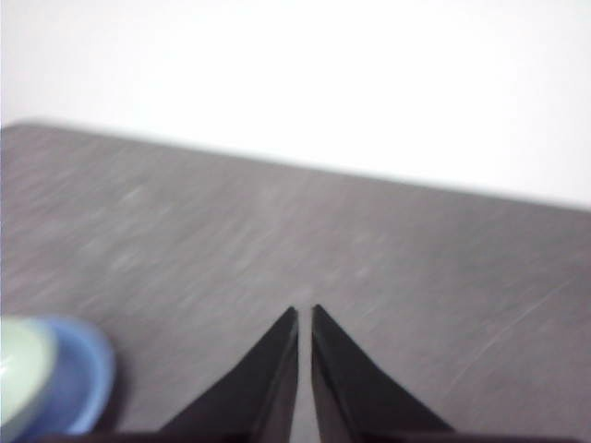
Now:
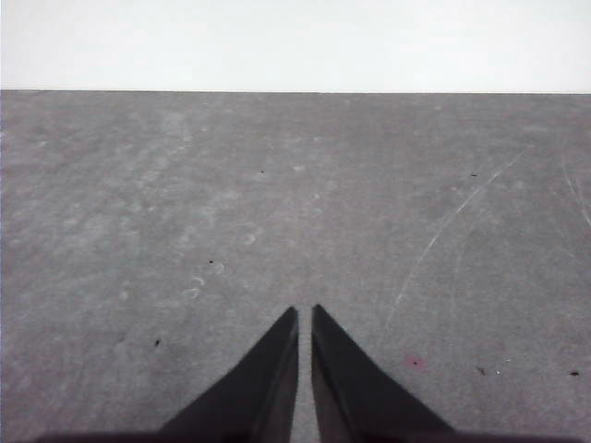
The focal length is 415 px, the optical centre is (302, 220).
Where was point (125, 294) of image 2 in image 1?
hidden
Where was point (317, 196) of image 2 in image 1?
[378, 308]
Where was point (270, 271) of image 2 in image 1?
hidden
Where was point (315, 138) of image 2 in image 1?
[384, 239]
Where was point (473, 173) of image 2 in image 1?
[516, 307]
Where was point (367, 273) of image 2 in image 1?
hidden
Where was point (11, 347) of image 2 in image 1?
[155, 413]
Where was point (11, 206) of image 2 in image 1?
[149, 276]
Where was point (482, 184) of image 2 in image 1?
[522, 321]
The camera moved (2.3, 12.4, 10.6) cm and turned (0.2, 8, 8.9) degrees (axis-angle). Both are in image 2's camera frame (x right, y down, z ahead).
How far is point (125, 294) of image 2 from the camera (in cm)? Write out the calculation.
Same point in image 1: hidden, so can't triangulate
Depth ≈ 29.9 cm
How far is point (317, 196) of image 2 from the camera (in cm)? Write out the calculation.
Same point in image 1: (378, 308)
Lens distortion: small
Without the rotation = (378, 308) rotated by (-0.2, -8, -8.9) degrees = (332, 300)
Shift in y = 300 − 196 = 104 px
Pixels from centre = 300 − 220 = 80 px
Depth = (focal length × move down − pixels from centre × move ahead) / shift = (415 × 12.4 − 80 × 10.6) / 104 = (5146 − 848) / 104 = 4298 / 104 = 41.3 cm
